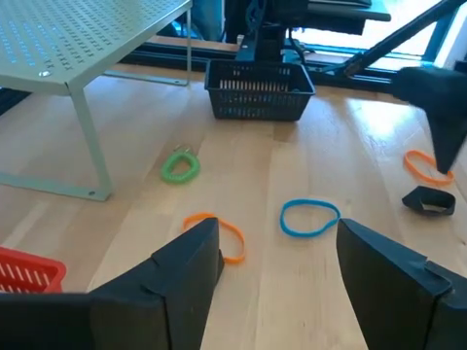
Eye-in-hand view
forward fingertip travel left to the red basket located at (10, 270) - 8 cm.
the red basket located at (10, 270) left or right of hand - Left.
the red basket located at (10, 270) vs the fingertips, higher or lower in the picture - Lower.
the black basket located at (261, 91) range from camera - 43 cm.
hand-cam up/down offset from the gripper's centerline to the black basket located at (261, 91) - 2 cm up.
